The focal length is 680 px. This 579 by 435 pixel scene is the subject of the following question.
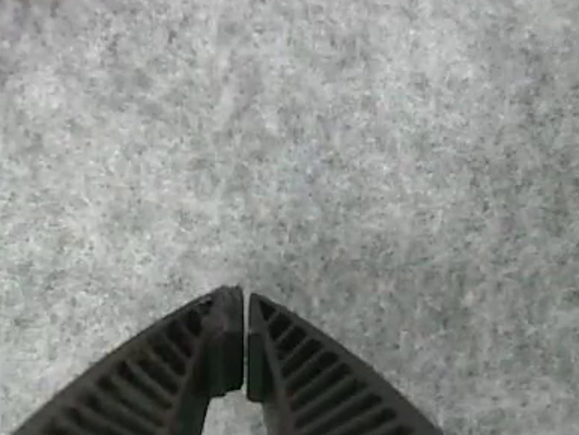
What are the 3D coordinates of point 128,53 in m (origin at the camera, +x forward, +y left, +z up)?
(0.180, 0.043, 0.044)

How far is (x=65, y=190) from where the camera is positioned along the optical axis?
17.7 cm

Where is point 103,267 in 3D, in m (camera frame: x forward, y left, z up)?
(0.176, 0.048, -0.013)

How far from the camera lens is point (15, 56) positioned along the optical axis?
17.7cm

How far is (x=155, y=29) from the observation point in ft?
0.593

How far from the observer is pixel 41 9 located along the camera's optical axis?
17.7 centimetres

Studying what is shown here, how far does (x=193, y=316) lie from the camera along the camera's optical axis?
0.420 feet

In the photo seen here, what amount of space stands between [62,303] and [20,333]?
0.042 ft

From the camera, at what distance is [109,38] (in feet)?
0.590

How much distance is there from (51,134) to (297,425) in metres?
0.114

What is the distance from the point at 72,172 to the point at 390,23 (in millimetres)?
93

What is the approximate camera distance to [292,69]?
0.182 meters

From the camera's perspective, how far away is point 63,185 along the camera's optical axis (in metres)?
0.177

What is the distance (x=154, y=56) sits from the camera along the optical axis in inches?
7.10

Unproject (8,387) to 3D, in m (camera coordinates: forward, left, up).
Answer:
(0.172, 0.071, -0.043)
